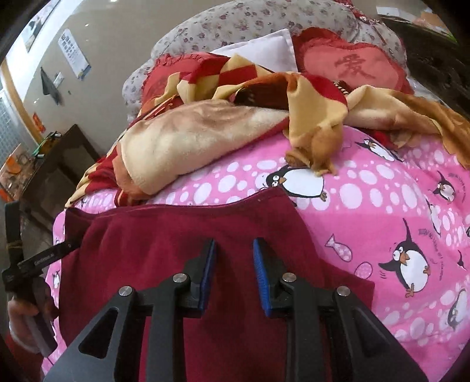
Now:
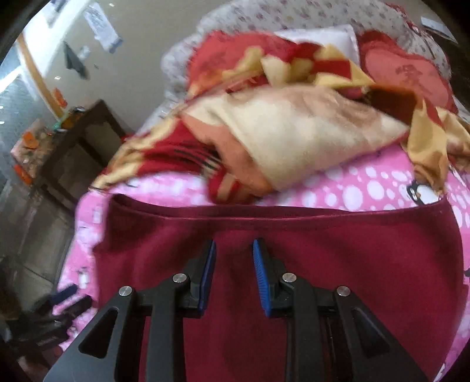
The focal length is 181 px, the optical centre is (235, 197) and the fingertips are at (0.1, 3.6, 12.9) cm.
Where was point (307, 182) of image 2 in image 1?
[174, 184]
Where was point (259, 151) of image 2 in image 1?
[133, 168]
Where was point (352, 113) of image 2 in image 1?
[217, 118]
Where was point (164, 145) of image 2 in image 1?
[100, 168]
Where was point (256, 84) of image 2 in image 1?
[173, 107]
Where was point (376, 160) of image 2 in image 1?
[247, 154]
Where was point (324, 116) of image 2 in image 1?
[185, 129]
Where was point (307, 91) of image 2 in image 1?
[184, 109]
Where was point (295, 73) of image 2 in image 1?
[203, 91]
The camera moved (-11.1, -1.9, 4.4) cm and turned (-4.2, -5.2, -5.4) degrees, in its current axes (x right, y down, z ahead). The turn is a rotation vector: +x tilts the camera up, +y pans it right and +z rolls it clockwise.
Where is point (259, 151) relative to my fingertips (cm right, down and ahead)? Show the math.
In image 1: (133, 168)
Lens distortion: too large to triangulate
Depth ≈ 13.7 cm
Right of the camera = (x − centre x) × depth ÷ focal length = (259 − 235) × 13.7 ÷ 181 = 1.8 cm
Down from the camera = (y − centre y) × depth ÷ focal length = (151 − 197) × 13.7 ÷ 181 = -3.5 cm
Offset = (right, down, depth) − fingertips = (1.8, -3.5, 13.7) − (0.1, 3.6, 12.9) = (1.7, -7.1, 0.8) cm
Would closing now pinch that exact spot? no
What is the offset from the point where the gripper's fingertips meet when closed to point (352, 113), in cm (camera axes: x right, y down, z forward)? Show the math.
In image 1: (217, 118)
Lens distortion: too large to triangulate
Depth ≈ 13.6 cm
Right of the camera ≈ 11.5 cm
Down from the camera ≈ -8.3 cm
Offset = (right, down, depth) − fingertips = (11.5, -8.3, 13.6) − (0.1, 3.6, 12.9) = (11.4, -11.9, 0.7) cm
Would closing now pinch that exact spot? no
